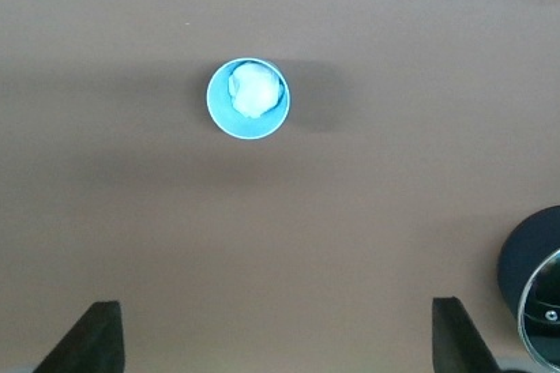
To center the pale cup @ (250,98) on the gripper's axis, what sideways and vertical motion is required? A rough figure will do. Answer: Jog 53 mm to the left and 29 mm up.
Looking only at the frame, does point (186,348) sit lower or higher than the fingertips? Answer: Point (186,348) is lower in the frame.
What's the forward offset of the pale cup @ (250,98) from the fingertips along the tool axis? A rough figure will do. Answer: 403 mm in the pointing direction.
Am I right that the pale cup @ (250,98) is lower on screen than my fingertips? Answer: No.
